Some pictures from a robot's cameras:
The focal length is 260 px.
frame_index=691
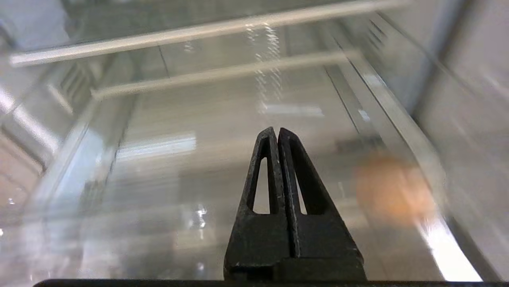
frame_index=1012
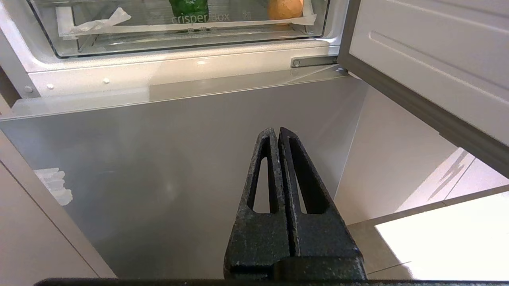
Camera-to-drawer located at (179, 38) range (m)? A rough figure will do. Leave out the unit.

0.42

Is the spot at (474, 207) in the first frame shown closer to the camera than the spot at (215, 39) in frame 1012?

yes

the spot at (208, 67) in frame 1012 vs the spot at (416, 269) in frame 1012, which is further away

spot at (416, 269) in frame 1012

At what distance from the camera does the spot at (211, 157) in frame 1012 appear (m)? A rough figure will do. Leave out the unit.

0.49

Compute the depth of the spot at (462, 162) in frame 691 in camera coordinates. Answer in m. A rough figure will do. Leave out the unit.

0.24

